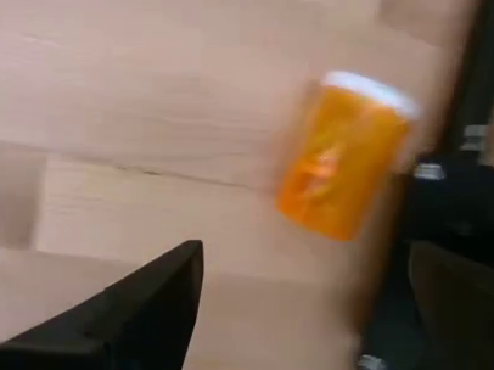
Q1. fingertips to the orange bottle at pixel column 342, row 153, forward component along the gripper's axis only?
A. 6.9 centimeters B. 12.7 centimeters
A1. A. 6.9 centimeters

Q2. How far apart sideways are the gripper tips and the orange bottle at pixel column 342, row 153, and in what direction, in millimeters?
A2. 16 millimeters right.

